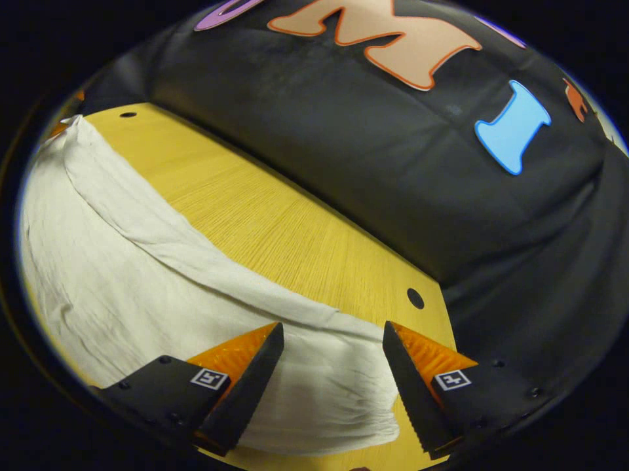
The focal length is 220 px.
Please tell me whether the spot at pixel x=371, y=87 or the spot at pixel x=432, y=280 is farther from the camera.
Answer:
The spot at pixel x=432, y=280
How far away from the viewer does the spot at pixel x=363, y=288 sit?
Answer:
Roughly 30.0 centimetres
From the camera, how far is the spot at pixel x=225, y=120?
Answer:
Roughly 33.2 centimetres
Depth reading at the spot at pixel x=206, y=291?
Answer:
Roughly 15.7 centimetres
how far between the spot at pixel x=225, y=120 and the spot at pixel x=363, y=288
Answer:
Roughly 43.5 centimetres
dist the spot at pixel x=204, y=169 to the spot at pixel x=432, y=280?
Answer:
Roughly 61.6 centimetres
Is it the case that the spot at pixel x=204, y=169 is closer to the camera than the spot at pixel x=301, y=173?
Answer:
Yes
